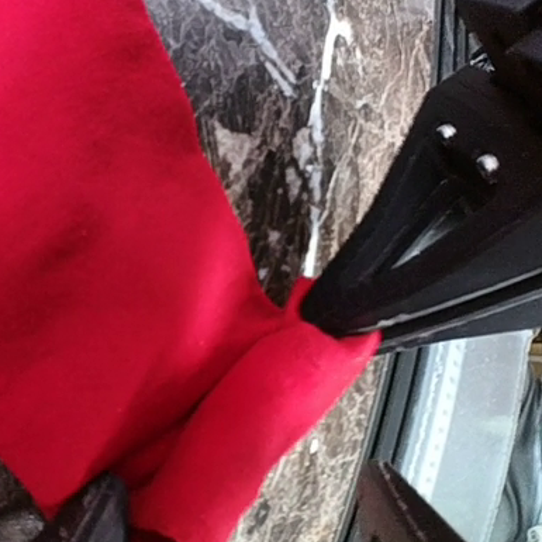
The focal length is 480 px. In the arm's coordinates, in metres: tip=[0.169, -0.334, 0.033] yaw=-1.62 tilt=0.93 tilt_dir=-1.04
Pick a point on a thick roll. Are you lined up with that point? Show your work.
Thick roll: pixel (258, 418)
Where the gripper would land if it went straight down: (237, 486)
Gap right in the picture ≈ 0.008 m
Gap up in the picture ≈ 0.012 m
Picture right, in the arm's axes = (cos(yaw), sin(yaw)) = (cos(-1.62), sin(-1.62)) = (-0.049, -0.999)
Picture up, in the arm's axes = (-sin(yaw), cos(yaw)) = (0.999, -0.049)
Move = gap right · picture right + gap up · picture up = 0.008 · (-0.049, -0.999) + 0.012 · (0.999, -0.049) = (0.012, -0.009) m
New position = tip + move = (0.169, -0.334) + (0.012, -0.009) = (0.181, -0.343) m
Distance to move = √(0.012² + (-0.009)²) = 0.015 m
Lined up (within 0.02 m)? 0.015 < 0.02, so yes
